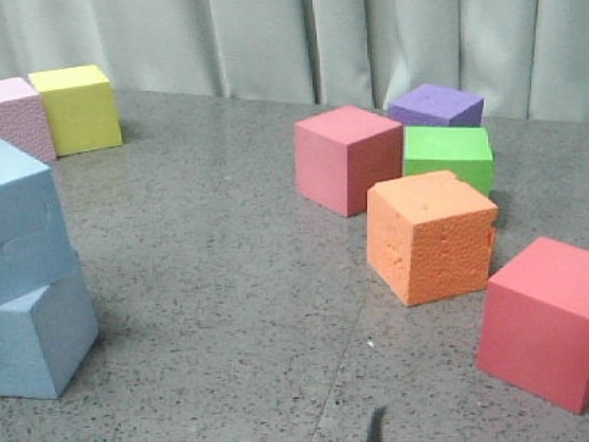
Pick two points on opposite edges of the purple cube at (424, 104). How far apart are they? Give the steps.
True size ≈ 7.5 cm
Edges: (391, 102), (481, 108)
Apparent size = √((481 - 391)² + (108 - 102)²) = 90 px
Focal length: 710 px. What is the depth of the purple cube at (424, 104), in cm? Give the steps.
Distance from the camera = focal length × true size / apparent size = 710 × 7.5 / 90 = 59.2 cm
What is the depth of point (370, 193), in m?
0.462
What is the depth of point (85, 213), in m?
0.561
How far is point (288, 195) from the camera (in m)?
0.585
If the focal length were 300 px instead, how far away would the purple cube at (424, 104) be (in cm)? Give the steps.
Distance from the camera = focal length × true size / apparent size = 300 × 7.5 / 90 = 25.0 cm
